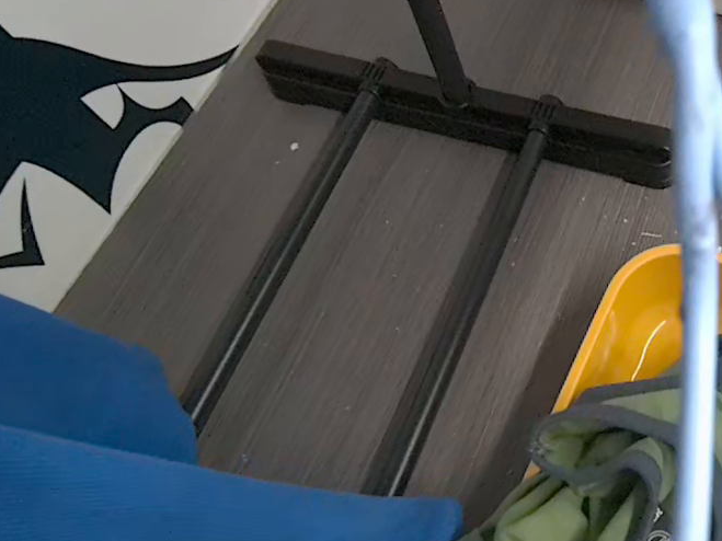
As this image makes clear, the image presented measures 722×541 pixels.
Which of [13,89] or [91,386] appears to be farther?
[13,89]

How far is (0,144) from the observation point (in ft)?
2.236

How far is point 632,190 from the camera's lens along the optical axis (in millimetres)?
576

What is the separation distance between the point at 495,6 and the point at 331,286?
11.88 inches

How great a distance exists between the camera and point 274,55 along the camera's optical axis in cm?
71.6

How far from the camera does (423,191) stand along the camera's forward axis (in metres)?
0.648

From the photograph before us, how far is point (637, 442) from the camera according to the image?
0.371 metres

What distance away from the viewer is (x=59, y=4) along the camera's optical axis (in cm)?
68.9

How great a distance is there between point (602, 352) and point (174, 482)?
288 millimetres

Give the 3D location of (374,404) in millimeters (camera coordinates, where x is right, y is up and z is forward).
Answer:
(14, -93, 574)

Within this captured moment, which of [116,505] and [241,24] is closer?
[116,505]

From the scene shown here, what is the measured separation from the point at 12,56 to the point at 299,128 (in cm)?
19.6

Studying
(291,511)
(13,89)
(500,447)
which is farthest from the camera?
(13,89)

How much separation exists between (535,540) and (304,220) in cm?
33.8

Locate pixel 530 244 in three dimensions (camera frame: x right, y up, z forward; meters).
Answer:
(0.134, 0.020, 0.588)

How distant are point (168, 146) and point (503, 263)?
0.347 m

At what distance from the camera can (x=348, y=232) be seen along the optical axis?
0.655 metres

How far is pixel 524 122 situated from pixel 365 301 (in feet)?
0.607

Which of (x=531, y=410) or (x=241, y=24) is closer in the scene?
(x=531, y=410)

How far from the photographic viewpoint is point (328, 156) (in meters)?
0.663

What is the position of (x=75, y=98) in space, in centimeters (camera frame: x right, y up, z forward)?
(-20.4, 12.6, 71.3)

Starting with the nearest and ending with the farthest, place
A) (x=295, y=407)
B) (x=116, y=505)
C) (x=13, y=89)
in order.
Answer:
(x=116, y=505)
(x=295, y=407)
(x=13, y=89)

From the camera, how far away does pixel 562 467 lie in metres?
0.397
